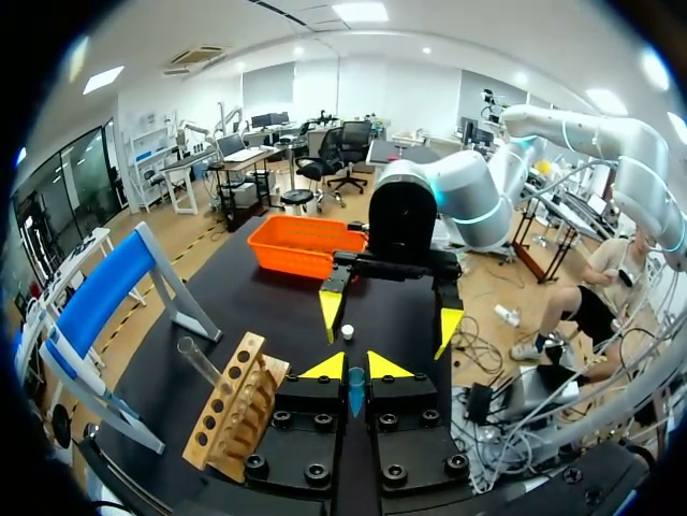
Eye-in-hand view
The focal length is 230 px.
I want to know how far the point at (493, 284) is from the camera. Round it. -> About 1.7 metres
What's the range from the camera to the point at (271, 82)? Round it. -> About 3.9 metres
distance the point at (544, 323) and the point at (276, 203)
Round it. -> About 2.9 metres
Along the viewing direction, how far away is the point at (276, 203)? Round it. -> About 2.6 metres
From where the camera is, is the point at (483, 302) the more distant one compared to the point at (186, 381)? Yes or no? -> Yes
